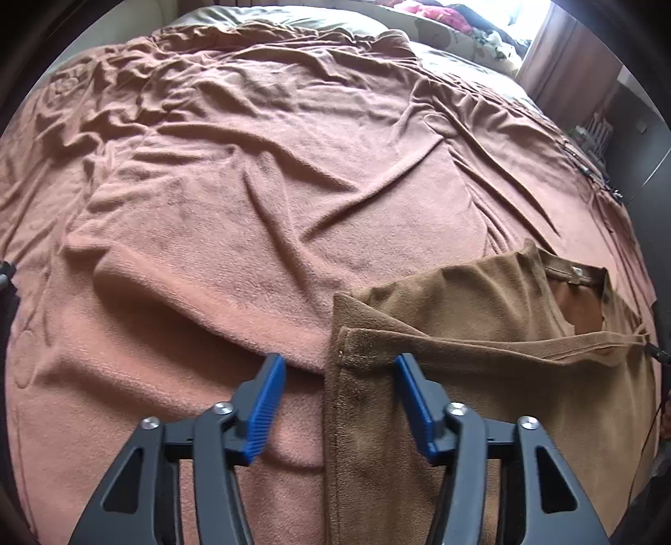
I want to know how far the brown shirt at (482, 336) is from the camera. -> It's about 13.9 centimetres away.
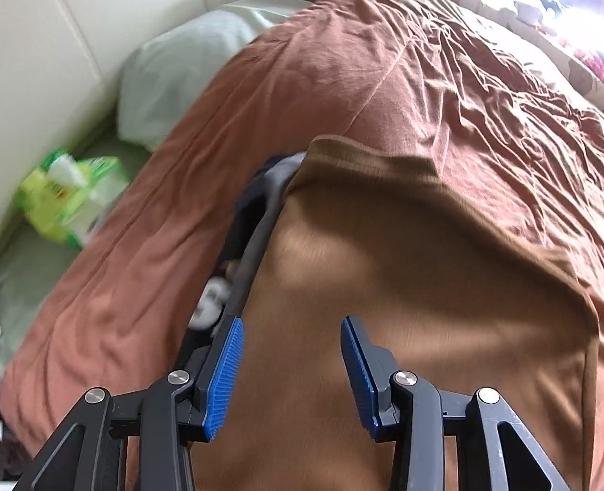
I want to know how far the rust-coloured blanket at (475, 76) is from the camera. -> It's about 40.6 centimetres away.
